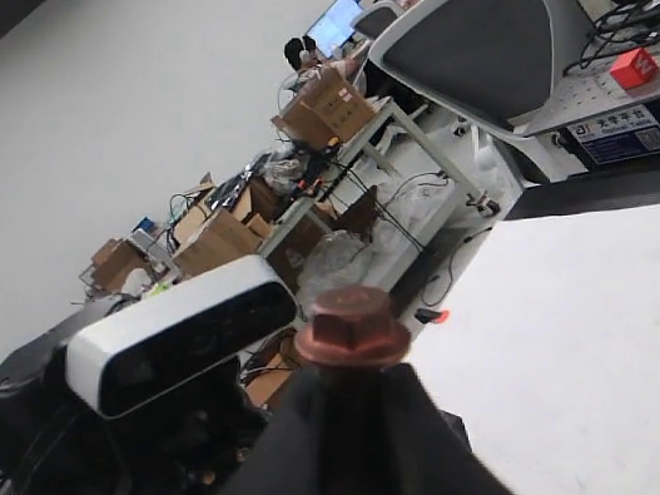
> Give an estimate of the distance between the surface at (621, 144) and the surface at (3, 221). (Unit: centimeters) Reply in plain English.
A straight line from the surface at (621, 144) to the surface at (3, 221) would be 325 cm long.
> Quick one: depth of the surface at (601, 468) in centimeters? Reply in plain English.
The surface at (601, 468) is at a depth of 44 cm.
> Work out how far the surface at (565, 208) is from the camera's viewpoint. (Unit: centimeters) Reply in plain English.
The depth of the surface at (565, 208) is 73 cm.
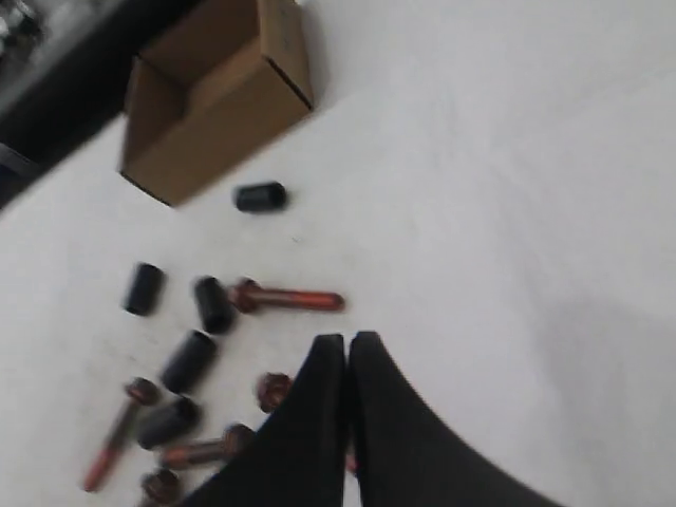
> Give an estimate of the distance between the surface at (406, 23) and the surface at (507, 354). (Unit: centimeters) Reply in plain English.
A straight line from the surface at (406, 23) to the surface at (507, 354) would be 25 cm long.
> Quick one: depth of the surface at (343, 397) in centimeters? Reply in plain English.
The surface at (343, 397) is at a depth of 10 cm.
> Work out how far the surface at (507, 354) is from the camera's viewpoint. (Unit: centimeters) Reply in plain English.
The depth of the surface at (507, 354) is 22 cm.
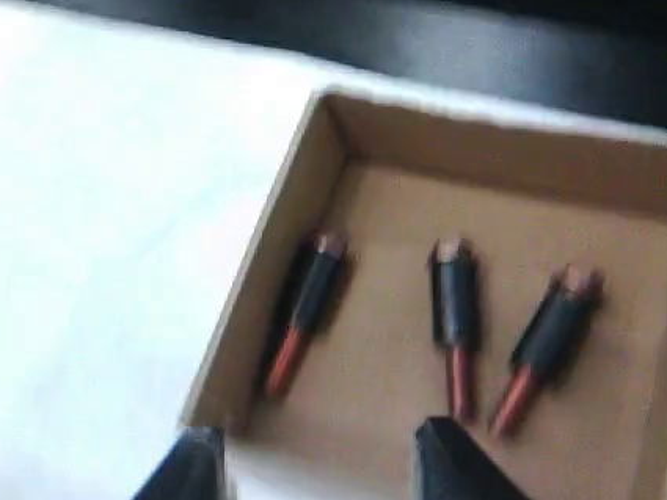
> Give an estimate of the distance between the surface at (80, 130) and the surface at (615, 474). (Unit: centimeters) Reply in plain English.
A straight line from the surface at (80, 130) to the surface at (615, 474) would be 33 cm long.
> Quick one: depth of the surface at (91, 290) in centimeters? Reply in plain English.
The surface at (91, 290) is at a depth of 39 cm.
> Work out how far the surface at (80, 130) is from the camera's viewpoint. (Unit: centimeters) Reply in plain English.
The depth of the surface at (80, 130) is 45 cm.
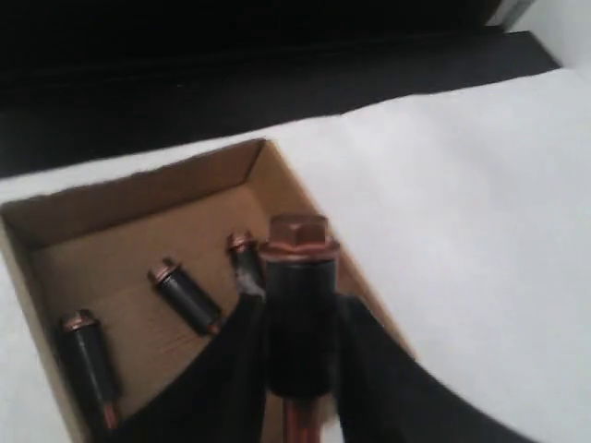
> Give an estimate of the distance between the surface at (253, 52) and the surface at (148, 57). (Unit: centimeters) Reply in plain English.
A straight line from the surface at (253, 52) to the surface at (148, 57) would be 10 cm long.
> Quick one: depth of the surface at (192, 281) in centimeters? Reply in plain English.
The surface at (192, 281) is at a depth of 28 cm.
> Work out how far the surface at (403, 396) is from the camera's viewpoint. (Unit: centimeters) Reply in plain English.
The depth of the surface at (403, 396) is 7 cm.
